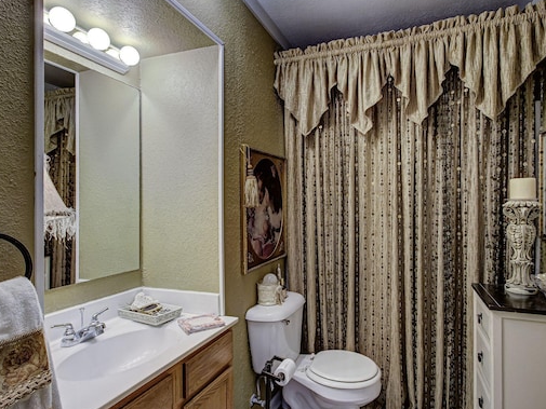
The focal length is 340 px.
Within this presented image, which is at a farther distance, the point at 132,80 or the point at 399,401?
the point at 399,401

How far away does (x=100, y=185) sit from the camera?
1.69 m

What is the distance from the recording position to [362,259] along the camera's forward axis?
7.88ft

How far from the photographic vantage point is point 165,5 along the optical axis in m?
1.51

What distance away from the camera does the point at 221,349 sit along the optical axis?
5.12ft

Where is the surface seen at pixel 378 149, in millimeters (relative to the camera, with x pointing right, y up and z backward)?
(747, 385, -2363)

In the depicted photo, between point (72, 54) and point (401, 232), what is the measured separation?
214 cm

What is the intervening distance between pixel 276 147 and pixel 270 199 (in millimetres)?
419

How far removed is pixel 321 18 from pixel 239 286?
1.84 metres

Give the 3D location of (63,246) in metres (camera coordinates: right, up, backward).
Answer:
(-0.92, -0.19, -1.50)

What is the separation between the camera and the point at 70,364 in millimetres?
1270

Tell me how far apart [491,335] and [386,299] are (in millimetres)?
819

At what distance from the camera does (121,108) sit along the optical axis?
5.96 feet

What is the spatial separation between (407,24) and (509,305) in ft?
6.33

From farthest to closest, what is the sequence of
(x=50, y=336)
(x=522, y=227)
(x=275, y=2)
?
(x=275, y=2) > (x=522, y=227) > (x=50, y=336)

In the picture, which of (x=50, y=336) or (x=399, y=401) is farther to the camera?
(x=399, y=401)

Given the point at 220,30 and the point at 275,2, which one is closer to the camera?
the point at 220,30

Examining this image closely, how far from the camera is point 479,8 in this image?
7.11ft

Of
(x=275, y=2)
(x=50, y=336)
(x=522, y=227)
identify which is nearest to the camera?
(x=50, y=336)

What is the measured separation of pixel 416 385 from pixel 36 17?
2.69m

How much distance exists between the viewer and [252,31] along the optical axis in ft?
7.01

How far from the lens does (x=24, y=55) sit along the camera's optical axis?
34.3 inches

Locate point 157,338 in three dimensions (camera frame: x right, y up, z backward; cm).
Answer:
(-53, -61, -153)
